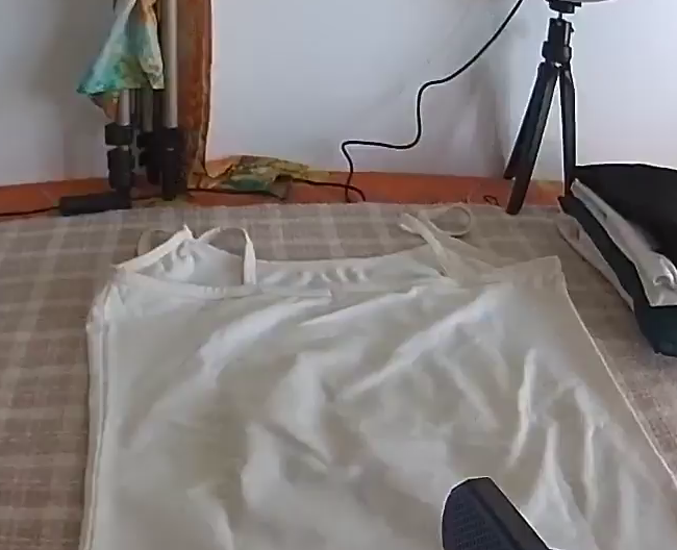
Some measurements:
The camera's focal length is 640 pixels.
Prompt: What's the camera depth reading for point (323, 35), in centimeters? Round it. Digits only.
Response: 61

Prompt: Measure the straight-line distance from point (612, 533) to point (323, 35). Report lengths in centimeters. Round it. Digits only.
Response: 51

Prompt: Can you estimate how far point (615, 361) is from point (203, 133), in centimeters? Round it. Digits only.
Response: 42

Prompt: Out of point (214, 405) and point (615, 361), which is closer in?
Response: point (214, 405)

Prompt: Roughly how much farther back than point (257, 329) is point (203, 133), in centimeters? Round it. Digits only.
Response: 16

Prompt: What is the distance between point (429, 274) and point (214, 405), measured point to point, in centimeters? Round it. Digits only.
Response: 24

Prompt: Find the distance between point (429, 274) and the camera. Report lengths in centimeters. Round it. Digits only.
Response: 53

